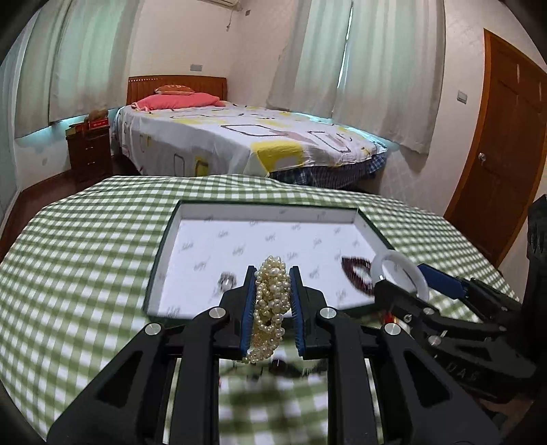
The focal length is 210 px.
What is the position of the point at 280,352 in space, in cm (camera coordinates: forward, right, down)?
(17.7, 0.6, 12.8)

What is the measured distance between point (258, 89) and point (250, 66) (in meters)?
0.38

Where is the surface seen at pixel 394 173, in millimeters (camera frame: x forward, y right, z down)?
(1542, 1021, -401)

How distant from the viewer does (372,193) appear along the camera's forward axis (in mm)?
1732

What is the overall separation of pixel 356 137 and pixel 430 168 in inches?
26.86

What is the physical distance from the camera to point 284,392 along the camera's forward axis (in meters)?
0.14

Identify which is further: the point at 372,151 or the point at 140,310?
the point at 372,151

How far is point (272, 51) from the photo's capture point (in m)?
1.84

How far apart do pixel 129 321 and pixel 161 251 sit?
9.6cm

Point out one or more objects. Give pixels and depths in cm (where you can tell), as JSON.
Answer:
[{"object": "tray", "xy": [171, 236], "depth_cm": 26.8}, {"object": "green checked tablecloth", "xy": [85, 246]}, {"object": "bunched pearl strand", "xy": [272, 298]}]

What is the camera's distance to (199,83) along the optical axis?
211.8cm

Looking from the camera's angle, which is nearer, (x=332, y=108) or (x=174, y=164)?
(x=174, y=164)

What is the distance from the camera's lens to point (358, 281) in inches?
10.27

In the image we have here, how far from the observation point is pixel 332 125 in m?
1.60

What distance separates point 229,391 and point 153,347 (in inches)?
5.12

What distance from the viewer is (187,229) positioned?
0.31 metres

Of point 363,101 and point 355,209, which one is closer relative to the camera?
point 355,209

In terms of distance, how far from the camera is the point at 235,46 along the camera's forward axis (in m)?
2.10
